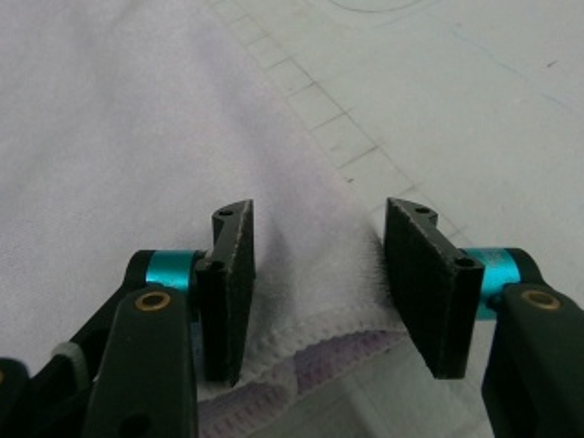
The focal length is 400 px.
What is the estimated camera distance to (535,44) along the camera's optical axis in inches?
5.73

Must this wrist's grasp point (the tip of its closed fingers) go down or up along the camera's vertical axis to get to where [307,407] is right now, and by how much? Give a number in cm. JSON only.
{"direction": "down", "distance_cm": 3.2}

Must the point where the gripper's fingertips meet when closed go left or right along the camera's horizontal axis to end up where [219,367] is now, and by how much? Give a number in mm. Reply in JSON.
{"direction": "left", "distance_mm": 18}

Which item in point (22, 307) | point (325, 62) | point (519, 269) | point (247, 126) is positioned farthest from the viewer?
point (325, 62)

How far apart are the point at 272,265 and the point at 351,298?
0.86 inches

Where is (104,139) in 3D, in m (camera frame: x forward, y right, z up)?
(0.145, -0.070, 0.030)

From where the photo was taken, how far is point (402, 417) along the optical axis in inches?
3.61

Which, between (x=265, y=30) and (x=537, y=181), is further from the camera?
(x=265, y=30)

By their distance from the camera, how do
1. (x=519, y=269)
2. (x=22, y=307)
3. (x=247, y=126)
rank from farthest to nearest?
(x=247, y=126), (x=22, y=307), (x=519, y=269)

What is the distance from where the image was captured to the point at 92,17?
193 millimetres

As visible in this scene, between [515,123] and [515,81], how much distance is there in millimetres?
19

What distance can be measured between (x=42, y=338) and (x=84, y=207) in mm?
44

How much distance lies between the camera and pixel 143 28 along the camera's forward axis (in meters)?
0.179

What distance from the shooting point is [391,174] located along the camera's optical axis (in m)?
0.124

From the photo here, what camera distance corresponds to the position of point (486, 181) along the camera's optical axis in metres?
0.118

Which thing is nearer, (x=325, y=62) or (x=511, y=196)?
(x=511, y=196)

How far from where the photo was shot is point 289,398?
0.272 ft

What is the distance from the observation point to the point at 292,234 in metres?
0.101

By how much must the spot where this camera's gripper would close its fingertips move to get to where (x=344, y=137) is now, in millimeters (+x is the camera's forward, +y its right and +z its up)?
(21, 12, 36)

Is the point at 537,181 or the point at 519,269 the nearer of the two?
the point at 519,269

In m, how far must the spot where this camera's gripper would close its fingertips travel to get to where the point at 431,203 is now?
0.038

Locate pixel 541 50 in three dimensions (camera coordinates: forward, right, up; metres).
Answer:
(0.144, 0.089, 0.060)

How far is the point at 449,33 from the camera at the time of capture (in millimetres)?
152

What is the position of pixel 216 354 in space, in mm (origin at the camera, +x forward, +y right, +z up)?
(71, -14, -25)

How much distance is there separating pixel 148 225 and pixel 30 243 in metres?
0.041

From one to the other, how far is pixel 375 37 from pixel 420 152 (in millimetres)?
59

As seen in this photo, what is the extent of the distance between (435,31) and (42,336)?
16.7 cm
